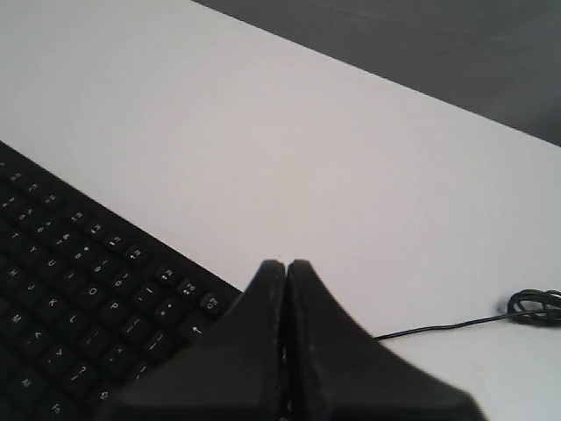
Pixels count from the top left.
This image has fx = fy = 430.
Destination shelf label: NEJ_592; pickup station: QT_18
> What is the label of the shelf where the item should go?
The item should go to the shelf labelled NEJ_592.
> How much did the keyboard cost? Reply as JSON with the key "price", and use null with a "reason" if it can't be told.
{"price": null, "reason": "The photo can't show what the keyboard cost."}
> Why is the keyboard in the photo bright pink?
The keyboard isn't pink; it's black.
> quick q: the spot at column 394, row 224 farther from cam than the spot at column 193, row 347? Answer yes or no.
Yes.
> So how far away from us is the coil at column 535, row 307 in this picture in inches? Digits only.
13.5
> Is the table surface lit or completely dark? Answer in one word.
Lit
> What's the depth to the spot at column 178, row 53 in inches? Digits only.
20.7
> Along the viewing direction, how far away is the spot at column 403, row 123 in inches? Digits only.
19.2
